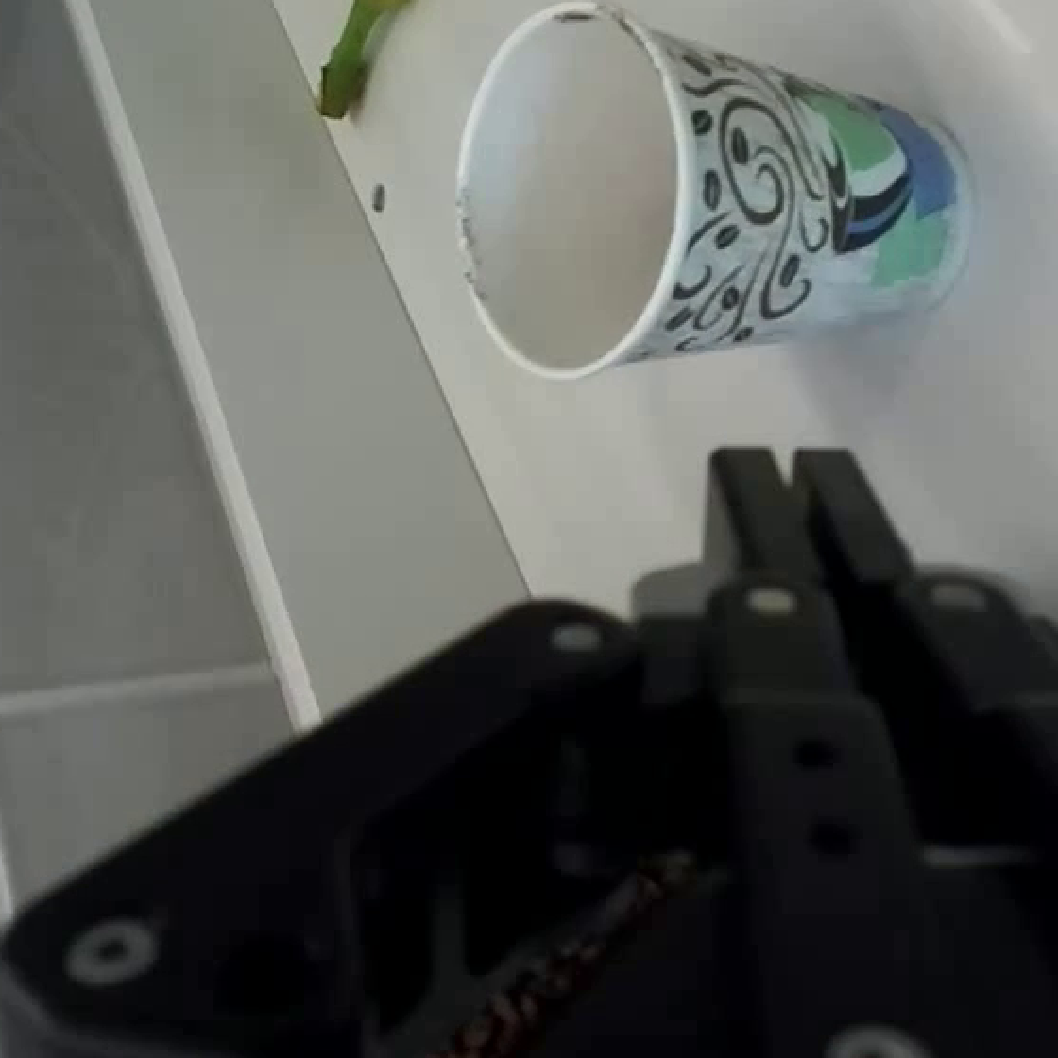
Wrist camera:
Question: Looking at the picture, what's the actual width of the paper cup?
Answer: 7.0 centimeters

Question: What is the length of the paper cup at its widest or tallest, whichever is longer?
Answer: 12.2 centimeters

Question: What's the camera depth reading for the paper cup?
Answer: 29.1 centimeters

